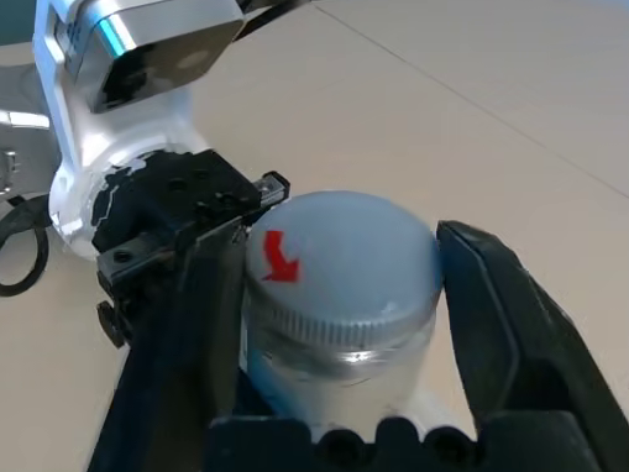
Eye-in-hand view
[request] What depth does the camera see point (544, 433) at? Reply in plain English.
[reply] The camera sees point (544, 433) at a depth of 6.3 cm.
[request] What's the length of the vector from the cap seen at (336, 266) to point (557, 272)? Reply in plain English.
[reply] Going straight from the cap seen at (336, 266) to point (557, 272) covers 35.2 cm.
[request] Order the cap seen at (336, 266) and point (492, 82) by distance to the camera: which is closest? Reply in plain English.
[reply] The cap seen at (336, 266) and point (492, 82) differ in depth, and the closer of them is the cap seen at (336, 266).
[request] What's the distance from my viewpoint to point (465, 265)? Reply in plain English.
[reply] From the lens, point (465, 265) is about 10.7 cm away.
